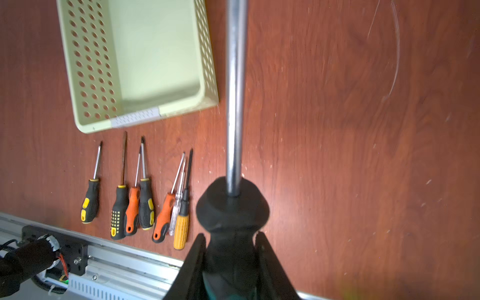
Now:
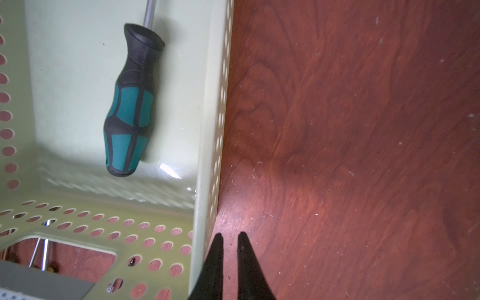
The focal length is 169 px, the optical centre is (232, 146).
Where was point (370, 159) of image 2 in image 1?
[294, 19]
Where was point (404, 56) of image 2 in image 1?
out of view
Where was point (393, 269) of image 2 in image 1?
[336, 75]
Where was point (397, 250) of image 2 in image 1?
[333, 61]
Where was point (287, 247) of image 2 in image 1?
[270, 92]
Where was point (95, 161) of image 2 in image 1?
[155, 93]
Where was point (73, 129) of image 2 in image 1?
[141, 81]
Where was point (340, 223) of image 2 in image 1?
[294, 63]
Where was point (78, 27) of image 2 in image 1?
[136, 29]
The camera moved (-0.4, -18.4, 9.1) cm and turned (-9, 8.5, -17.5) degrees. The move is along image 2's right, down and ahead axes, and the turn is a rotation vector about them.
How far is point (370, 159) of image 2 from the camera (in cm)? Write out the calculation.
In image 1: (294, 19)
Lens distortion: small, but non-square pixels can throw off triangulation
Depth ≈ 13.3 cm
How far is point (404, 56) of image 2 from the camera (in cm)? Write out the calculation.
In image 1: out of view, so can't triangulate
Depth ≈ 12.0 cm
